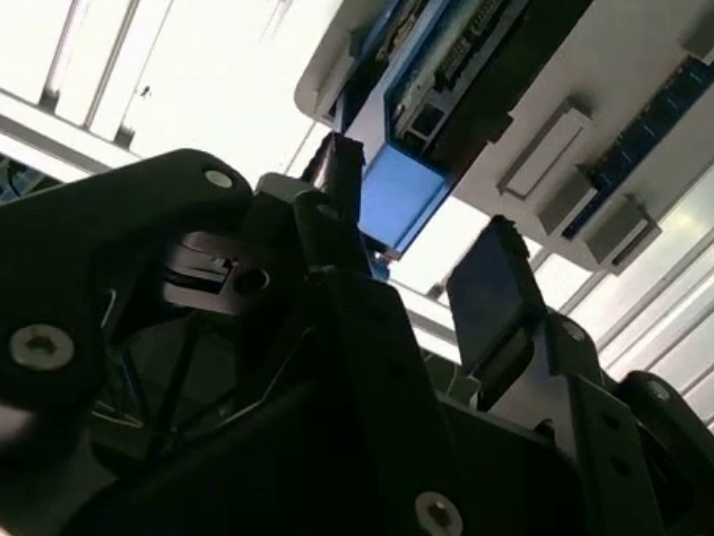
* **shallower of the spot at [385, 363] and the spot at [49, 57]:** The spot at [385, 363].
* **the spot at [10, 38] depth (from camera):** 303 mm.
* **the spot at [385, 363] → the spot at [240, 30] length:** 258 mm.
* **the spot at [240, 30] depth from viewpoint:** 300 mm.
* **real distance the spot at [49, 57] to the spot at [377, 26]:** 163 mm.
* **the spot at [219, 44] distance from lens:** 304 mm.
